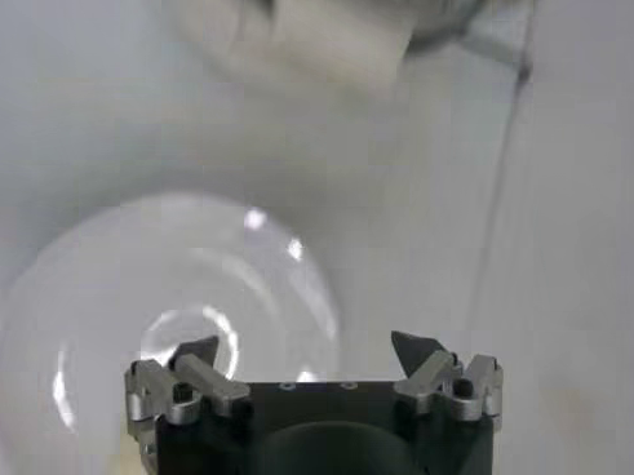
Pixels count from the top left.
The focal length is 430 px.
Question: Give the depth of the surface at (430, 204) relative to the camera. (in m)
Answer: 0.513 m

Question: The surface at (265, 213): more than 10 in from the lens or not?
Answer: Yes

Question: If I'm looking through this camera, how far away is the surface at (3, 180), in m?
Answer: 0.330 m

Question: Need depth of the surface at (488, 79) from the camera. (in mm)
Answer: 541 mm

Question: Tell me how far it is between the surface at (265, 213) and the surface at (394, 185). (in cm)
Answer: 15.7 cm

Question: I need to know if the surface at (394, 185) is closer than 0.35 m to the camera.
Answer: No

